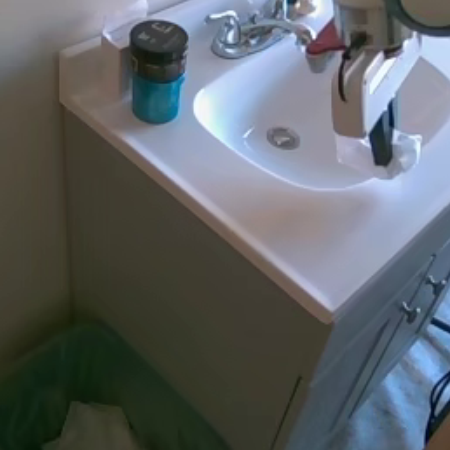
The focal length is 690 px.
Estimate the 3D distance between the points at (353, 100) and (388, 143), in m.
0.13
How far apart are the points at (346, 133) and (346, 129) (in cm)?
0.4
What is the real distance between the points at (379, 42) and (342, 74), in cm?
6.2
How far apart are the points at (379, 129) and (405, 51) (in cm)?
9.4
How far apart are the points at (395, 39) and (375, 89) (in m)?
0.06
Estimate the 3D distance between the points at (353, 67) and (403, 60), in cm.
12.0
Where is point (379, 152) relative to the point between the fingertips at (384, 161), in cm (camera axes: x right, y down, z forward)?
-1.0, -1.1, -1.7
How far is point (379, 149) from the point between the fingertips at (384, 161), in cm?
2.8
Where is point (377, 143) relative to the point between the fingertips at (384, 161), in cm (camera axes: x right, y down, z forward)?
-1.4, -2.1, -2.7
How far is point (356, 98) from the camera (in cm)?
68.7
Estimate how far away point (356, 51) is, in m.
0.69
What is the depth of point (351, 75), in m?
0.69
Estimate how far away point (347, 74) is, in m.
0.69
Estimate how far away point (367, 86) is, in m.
0.70
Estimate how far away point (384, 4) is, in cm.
69.0
